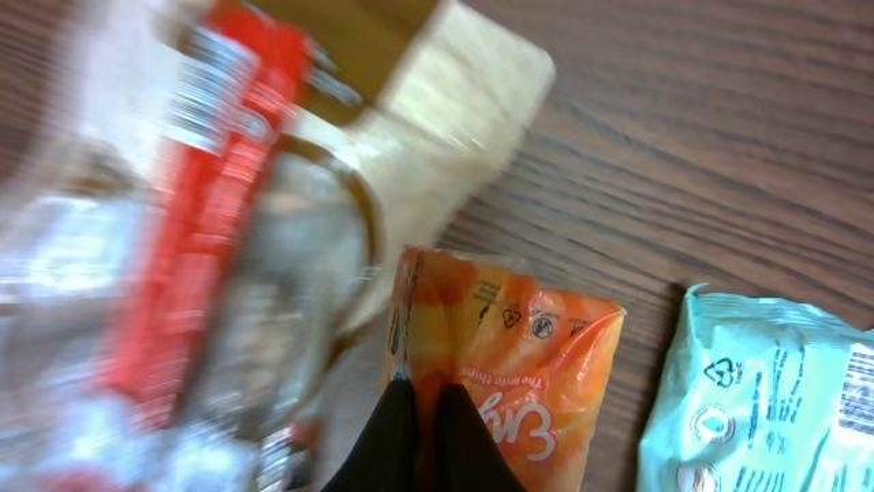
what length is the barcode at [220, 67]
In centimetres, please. It comes to about 3.3 cm.
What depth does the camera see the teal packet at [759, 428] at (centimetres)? Approximately 13.3 cm.
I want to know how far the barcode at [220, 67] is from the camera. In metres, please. Estimated at 0.128 m.
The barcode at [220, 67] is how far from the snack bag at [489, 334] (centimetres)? The distance is about 10.7 cm.
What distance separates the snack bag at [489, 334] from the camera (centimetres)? 9.4 cm or so.
